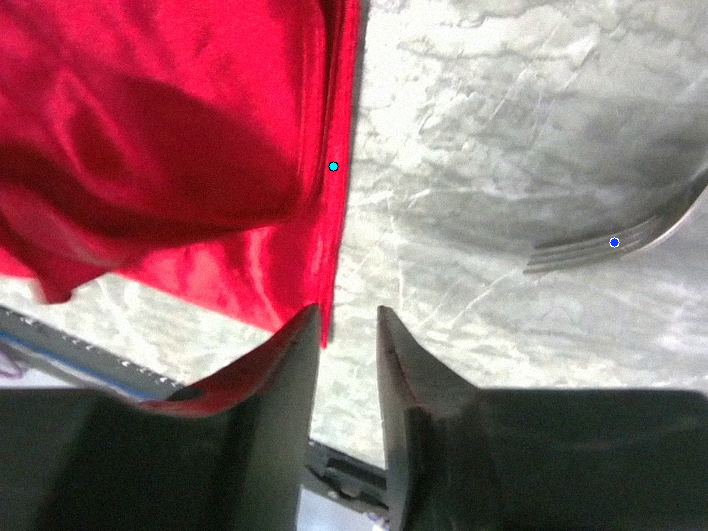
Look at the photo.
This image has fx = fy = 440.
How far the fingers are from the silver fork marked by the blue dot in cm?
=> About 9.3 centimeters.
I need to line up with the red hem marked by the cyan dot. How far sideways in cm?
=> Left by 0.6 centimeters.
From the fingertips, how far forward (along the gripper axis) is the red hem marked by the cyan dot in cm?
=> About 4.8 centimeters.
